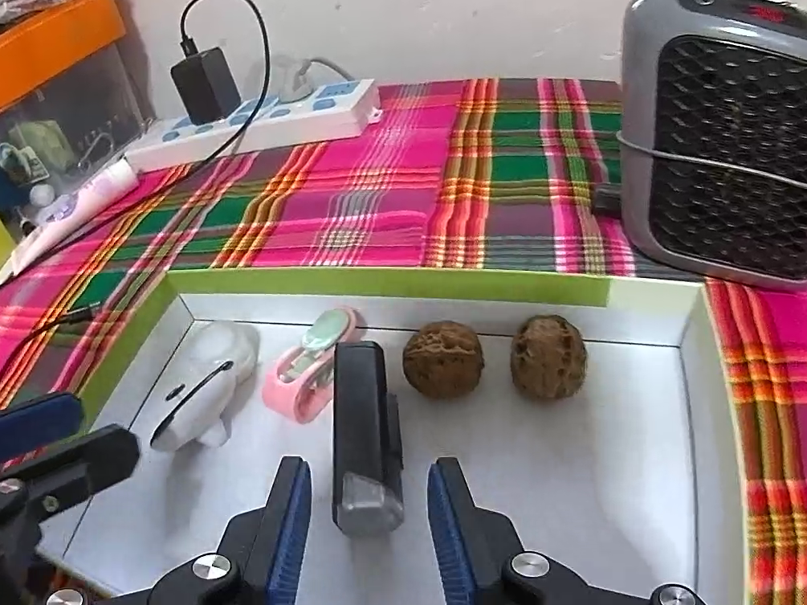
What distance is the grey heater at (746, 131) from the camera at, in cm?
13.2 centimetres
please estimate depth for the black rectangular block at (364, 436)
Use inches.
6.0 inches
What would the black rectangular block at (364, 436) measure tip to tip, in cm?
6.9 centimetres
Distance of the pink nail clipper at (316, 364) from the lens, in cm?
18.6 centimetres
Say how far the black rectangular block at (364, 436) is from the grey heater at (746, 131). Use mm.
183 millimetres
